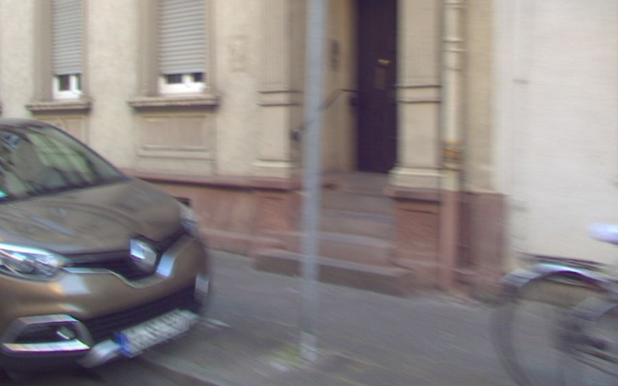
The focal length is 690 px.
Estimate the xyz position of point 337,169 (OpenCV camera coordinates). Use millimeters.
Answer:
(313, -260, 7740)

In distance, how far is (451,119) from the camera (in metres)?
5.79

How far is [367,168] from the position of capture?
305 inches

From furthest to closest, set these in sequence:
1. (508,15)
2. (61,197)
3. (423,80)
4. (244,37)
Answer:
(244,37) → (423,80) → (508,15) → (61,197)

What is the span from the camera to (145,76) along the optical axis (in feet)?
27.5

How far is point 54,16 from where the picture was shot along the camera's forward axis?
9.82 m

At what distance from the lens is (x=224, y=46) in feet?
24.5

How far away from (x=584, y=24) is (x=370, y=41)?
9.21ft

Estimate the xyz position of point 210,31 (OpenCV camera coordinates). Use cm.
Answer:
(-111, -177, 758)

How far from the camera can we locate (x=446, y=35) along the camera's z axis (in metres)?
5.87

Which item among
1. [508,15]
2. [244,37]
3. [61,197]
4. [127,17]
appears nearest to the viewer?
[61,197]

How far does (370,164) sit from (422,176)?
5.86 ft

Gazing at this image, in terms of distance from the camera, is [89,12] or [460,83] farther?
[89,12]

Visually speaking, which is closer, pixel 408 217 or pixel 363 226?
pixel 408 217

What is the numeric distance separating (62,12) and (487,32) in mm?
6566

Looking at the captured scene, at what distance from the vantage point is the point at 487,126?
572 centimetres

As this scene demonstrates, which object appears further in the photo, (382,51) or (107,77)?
(107,77)

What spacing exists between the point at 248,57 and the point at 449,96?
2395mm

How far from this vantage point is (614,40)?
508 centimetres

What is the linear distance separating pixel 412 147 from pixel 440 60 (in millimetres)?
770

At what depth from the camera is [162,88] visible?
8477 millimetres

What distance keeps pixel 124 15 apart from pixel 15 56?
8.99 feet

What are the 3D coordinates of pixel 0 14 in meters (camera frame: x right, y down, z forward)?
(-4.91, -2.74, 10.47)
